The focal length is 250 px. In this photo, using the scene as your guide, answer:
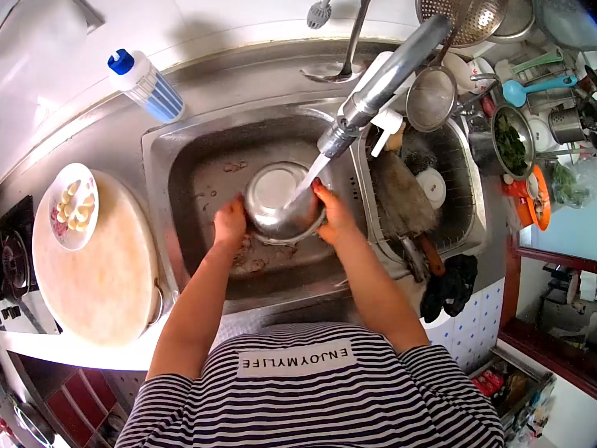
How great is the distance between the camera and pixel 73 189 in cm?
34.8

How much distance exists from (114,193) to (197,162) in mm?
237

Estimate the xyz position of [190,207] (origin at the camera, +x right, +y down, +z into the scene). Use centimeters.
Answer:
(-27.3, -4.4, 57.4)

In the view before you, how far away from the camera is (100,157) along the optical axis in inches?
20.02

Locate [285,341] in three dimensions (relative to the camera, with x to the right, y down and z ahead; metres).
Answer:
(-0.015, 0.147, 0.281)

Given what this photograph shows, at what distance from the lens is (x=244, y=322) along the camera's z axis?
43.2 centimetres

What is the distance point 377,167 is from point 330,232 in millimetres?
203

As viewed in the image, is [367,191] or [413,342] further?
[367,191]

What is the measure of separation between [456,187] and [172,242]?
2.157 feet

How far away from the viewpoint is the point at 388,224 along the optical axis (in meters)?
0.49

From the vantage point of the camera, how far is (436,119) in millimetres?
297

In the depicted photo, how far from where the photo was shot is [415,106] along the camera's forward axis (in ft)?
0.94

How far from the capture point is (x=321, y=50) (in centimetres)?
40.8

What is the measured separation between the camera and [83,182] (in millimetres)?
353

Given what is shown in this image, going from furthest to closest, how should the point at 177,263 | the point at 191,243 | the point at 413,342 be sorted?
the point at 191,243 → the point at 177,263 → the point at 413,342

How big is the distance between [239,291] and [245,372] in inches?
13.56

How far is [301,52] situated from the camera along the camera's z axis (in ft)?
1.34

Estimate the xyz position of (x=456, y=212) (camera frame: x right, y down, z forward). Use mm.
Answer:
(389, -31, 509)

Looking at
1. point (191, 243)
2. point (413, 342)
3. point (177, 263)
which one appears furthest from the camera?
point (191, 243)

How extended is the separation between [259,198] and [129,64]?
31.8 cm

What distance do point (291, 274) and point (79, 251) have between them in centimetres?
50.7
